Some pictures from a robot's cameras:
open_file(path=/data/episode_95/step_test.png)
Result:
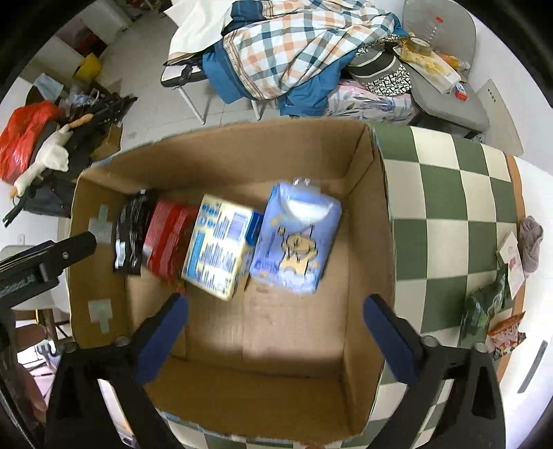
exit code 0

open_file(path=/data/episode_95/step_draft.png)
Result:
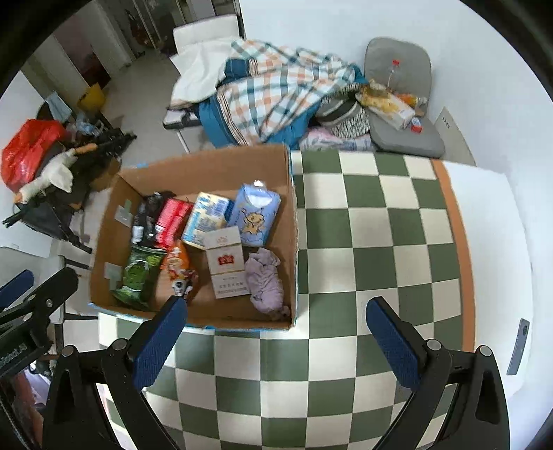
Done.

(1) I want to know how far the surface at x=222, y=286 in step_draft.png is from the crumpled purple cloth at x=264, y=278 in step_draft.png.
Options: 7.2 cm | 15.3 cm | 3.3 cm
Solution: 7.2 cm
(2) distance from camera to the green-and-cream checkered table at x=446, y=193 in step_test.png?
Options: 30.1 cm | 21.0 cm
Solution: 21.0 cm
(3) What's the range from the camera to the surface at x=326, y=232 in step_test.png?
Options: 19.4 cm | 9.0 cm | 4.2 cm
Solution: 19.4 cm
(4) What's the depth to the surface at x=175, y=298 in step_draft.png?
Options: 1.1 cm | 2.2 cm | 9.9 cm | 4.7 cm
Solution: 9.9 cm
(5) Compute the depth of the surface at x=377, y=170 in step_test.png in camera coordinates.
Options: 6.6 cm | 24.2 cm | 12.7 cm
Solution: 12.7 cm
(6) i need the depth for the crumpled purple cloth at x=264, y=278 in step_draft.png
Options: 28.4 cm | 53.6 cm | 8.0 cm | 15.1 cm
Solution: 28.4 cm
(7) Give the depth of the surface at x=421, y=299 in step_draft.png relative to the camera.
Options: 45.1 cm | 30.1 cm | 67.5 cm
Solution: 30.1 cm
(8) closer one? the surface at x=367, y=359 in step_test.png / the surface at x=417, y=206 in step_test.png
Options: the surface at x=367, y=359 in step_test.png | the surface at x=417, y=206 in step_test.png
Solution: the surface at x=367, y=359 in step_test.png
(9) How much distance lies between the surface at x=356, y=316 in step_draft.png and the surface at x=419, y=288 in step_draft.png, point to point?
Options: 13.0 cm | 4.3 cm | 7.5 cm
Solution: 13.0 cm
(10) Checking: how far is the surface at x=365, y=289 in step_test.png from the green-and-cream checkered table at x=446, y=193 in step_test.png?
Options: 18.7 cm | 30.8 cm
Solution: 18.7 cm
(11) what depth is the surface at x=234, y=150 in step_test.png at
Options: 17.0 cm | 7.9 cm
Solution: 17.0 cm
